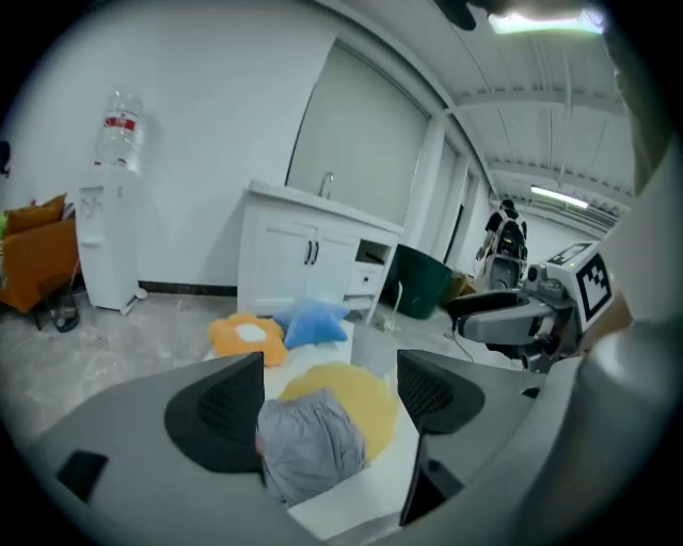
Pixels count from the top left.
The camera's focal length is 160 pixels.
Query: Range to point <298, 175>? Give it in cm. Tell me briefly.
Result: Measured from the camera, point <298, 175> is 115.4cm away.
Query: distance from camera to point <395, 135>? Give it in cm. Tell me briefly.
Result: Along the camera's viewing axis, point <395, 135> is 141.3cm out.
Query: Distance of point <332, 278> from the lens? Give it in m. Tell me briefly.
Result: The estimated depth of point <332, 278> from the camera is 0.955m.
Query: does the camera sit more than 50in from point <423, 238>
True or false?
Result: True.
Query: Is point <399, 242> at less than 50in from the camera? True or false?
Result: False.
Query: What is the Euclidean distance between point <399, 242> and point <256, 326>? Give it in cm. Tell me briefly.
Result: Taking depth into account, point <399, 242> and point <256, 326> are 194.7cm apart.
